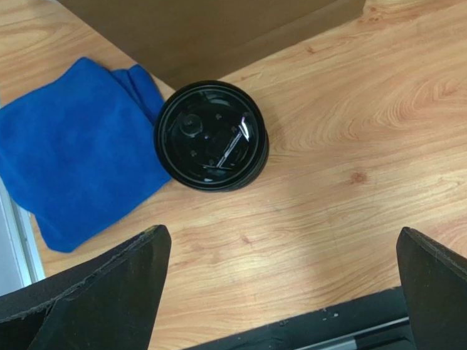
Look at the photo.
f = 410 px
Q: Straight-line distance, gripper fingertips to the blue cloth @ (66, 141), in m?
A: approx. 0.333 m
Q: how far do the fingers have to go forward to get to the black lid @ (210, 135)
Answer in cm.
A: approx. 17.1 cm
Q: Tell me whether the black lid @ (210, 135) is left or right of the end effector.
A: left
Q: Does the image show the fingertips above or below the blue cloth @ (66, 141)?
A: below
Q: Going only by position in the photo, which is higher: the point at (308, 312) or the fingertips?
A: the fingertips
